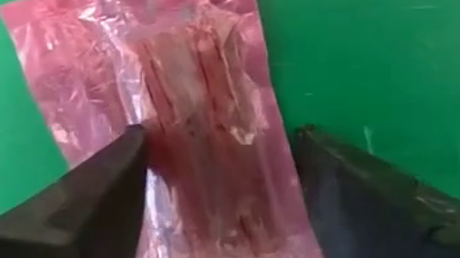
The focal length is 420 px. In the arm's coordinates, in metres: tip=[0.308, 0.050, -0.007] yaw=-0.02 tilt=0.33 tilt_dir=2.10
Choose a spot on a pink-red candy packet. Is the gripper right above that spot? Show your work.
Pink-red candy packet: pixel (158, 94)
Where the gripper would land: (225, 144)
Gap right in the image ≈ -0.015 m
Gap up in the image ≈ 0.014 m
Image right, in the arm's axes = (cos(yaw), sin(yaw)) = (cos(-0.02), sin(-0.02)) = (1.000, -0.020)
Image up, in the arm's axes = (-sin(yaw), cos(yaw)) = (0.020, 1.000)
Move = gap right × image right + gap up × image up = -0.015 × (1.000, -0.020) + 0.014 × (0.020, 1.000) = (-0.015, 0.014) m
Target = tip + move = (0.308, 0.050) + (-0.015, 0.014) = (0.293, 0.064) m
Distance to move = √((-0.015)² + 0.014²) = 0.021 m
Lined up (within 0.02 m)? 0.021 ≥ 0.02, so no
